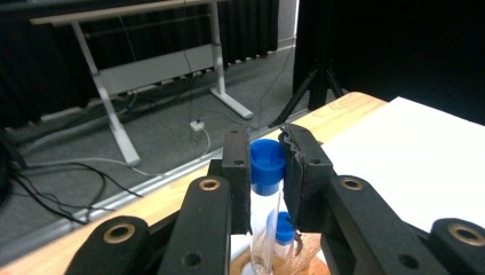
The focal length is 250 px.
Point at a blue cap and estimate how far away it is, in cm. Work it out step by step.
Location: (268, 162)
Opposite edges: (268, 140), (268, 195)
Size in the image = 195 − 140 = 55 px
True size ≈ 2.0 cm
Distance from the camera = focal length × true size / size in the image = 250 × 2.0 / 55 = 9.1 cm
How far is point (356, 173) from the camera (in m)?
0.350
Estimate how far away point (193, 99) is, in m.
1.856
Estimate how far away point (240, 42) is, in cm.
223.8
